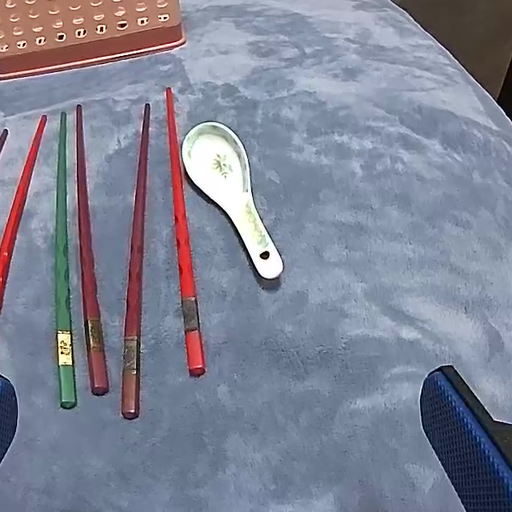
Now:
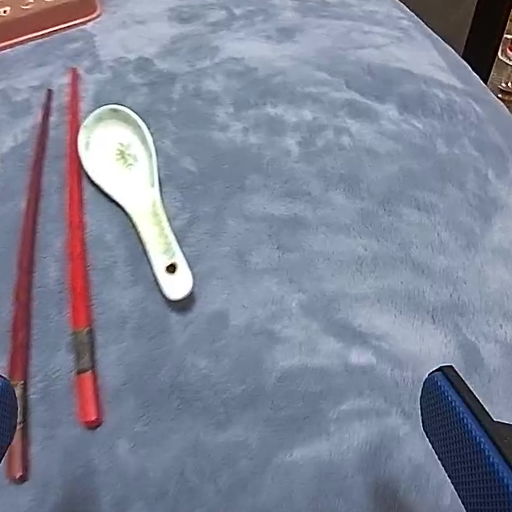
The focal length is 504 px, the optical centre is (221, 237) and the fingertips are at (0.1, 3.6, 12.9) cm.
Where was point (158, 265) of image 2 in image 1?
[254, 252]
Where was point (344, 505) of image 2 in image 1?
[396, 443]
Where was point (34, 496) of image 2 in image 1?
[143, 430]
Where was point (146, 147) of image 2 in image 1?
[240, 159]
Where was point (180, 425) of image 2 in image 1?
[269, 376]
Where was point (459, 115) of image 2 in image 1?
[493, 153]
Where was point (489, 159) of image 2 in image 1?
out of view
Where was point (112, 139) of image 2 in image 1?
[210, 151]
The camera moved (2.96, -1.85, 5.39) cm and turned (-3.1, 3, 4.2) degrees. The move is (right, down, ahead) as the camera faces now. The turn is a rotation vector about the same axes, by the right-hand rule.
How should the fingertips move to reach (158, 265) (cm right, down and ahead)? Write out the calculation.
In image 1: (254, 252)
Lens distortion: small
With the camera's turn undone = (254, 252) rotated by (3.1, -3, -4.2) degrees = (228, 223)
Shift in x = 228 - 158 = 70 px
Pixels from centre = 228 - 221 = 7 px
Depth = (focal length × move right - pixels from centre × move ahead) / shift = (504 × 2.96 - 7 × 5.39) / 70 = (1491.84 - 37.73) / 70 = 1454.11 / 70 = 20.8 cm
Right of the camera = (x - centre x) × depth / focal length = (158 - 221) × 20.8 / 504 = -2.6 cm
Down from the camera = (y - centre y) × depth / focal length = (265 - 237) × 20.8 / 504 = 1.2 cm
From the fingertips = (right, down, depth) - fingertips = (-2.6, 1.2, 20.8) - (0.1, 3.6, 12.9) = (-2.7, -2.4, 7.9) cm
Would the fingertips close on that exact spot? no
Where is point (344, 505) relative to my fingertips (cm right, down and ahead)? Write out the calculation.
In image 1: (396, 443)
Lens distortion: too large to triangulate
Estimated depth ≈ 15.1 cm
Right of the camera ≈ 4.2 cm
Down from the camera ≈ 9.1 cm
From the fingertips = (right, down, depth) - fingertips = (4.2, 9.1, 15.1) - (0.1, 3.6, 12.9) = (4.1, 5.5, 2.2) cm
Would the fingertips close on that exact spot? no
